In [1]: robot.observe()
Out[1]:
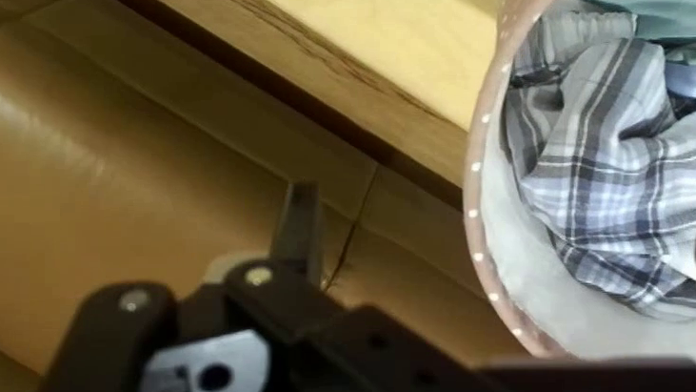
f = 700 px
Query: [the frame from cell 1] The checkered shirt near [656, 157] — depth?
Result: 386mm
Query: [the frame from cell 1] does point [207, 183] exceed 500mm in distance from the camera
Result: Yes
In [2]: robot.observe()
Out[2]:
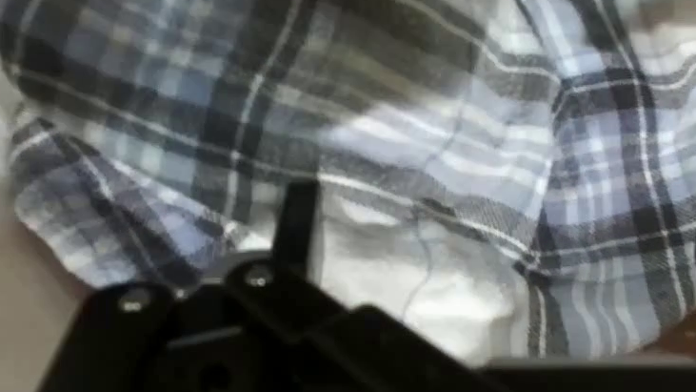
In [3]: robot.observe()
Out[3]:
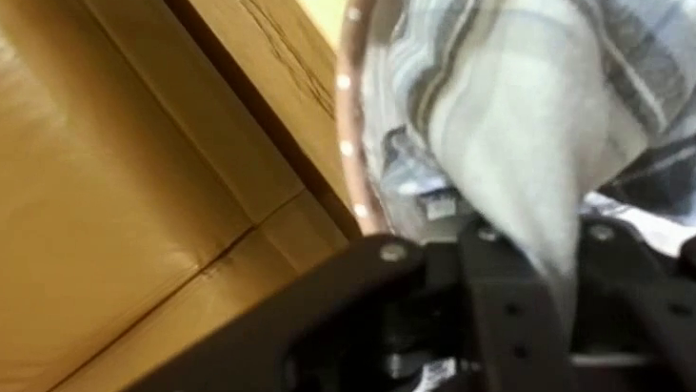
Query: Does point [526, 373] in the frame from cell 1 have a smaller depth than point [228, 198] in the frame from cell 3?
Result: Yes
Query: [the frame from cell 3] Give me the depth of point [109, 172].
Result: 867mm
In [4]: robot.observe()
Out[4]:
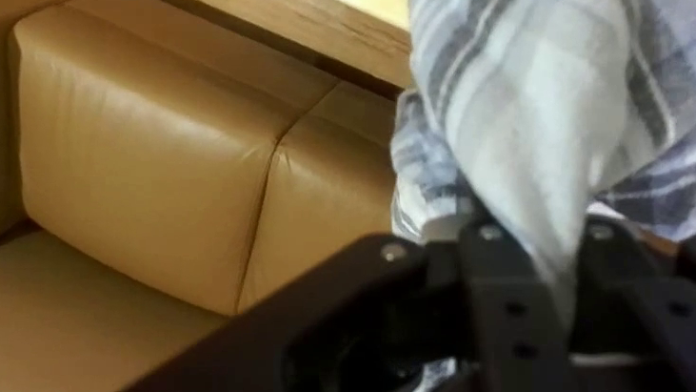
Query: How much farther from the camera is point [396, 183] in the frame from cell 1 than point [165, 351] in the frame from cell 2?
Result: 1104mm
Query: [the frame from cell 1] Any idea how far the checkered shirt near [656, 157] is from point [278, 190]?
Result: 706mm
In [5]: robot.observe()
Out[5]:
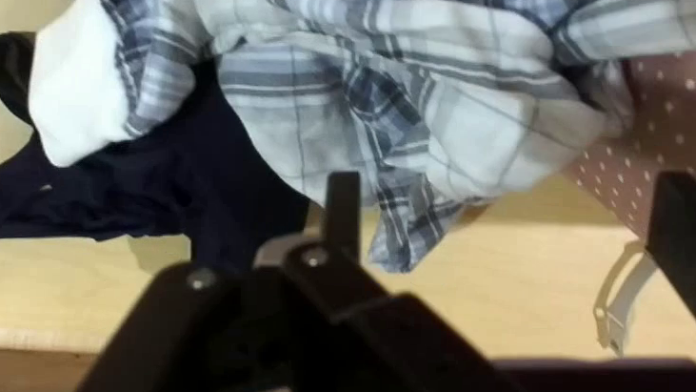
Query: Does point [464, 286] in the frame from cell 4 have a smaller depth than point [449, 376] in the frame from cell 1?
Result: No
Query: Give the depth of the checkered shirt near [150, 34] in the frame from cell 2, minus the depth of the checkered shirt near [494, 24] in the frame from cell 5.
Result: -112mm
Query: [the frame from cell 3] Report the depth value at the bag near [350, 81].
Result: 264mm
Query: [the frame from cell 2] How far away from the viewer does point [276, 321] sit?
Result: 105mm
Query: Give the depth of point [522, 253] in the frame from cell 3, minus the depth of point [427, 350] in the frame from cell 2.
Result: 31mm
